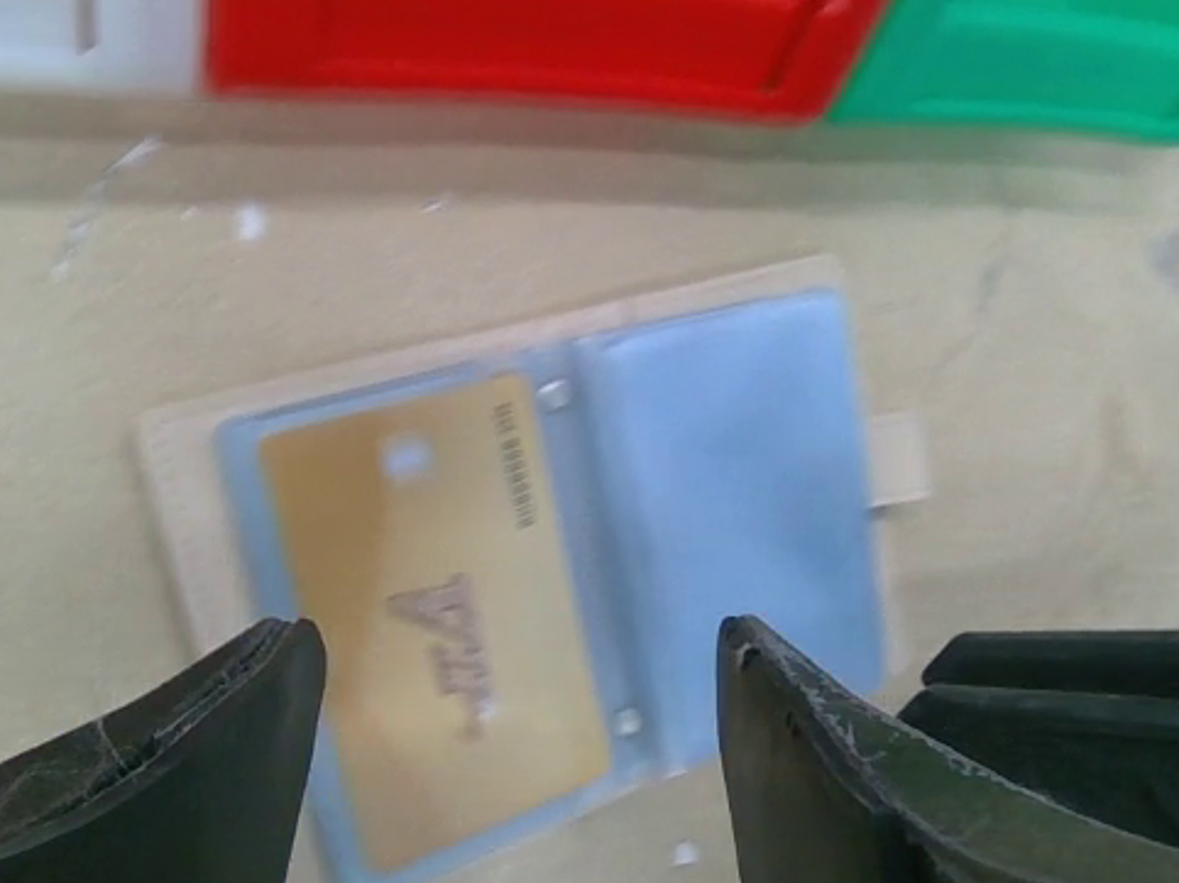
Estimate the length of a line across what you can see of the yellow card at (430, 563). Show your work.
Actual size: about 8.8 cm
Opposite edges: (390, 407), (499, 823)
Size in the image = sqrt((499 - 390)^2 + (823 - 407)^2) = 430 px
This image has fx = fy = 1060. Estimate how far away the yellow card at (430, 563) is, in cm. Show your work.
Distance = focal length * actual size / size in the image = 1060 * 8.8 / 430 = 21.7 cm
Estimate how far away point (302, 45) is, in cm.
16.0
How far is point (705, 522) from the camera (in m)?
0.22
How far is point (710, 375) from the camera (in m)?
0.22
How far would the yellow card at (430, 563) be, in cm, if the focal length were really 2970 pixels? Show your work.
Distance = focal length * actual size / size in the image = 2970 * 8.8 / 430 = 60.8 cm
